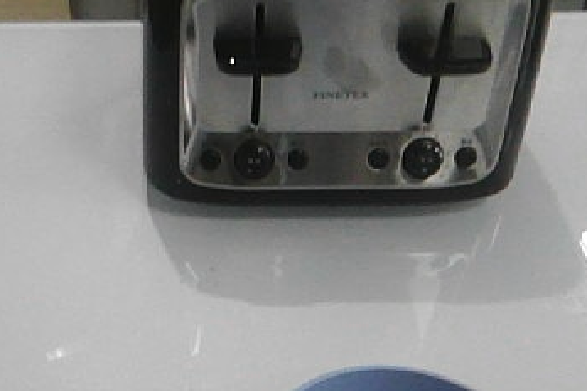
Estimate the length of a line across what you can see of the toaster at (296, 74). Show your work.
True span ≈ 25.3 cm
Endpoints: (145, 74), (535, 74)
Span in pixels = 535 - 145 = 390 px
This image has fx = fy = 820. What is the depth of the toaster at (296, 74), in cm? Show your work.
Distance = focal length · true span / span in pixels = 820 · 25.3 / 390 = 53.2 cm
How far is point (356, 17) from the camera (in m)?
0.513
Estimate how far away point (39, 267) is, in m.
0.564
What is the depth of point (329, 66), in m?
0.533
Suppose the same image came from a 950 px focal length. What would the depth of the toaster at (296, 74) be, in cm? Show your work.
Distance = focal length · true span / span in pixels = 950 · 25.3 / 390 = 61.6 cm
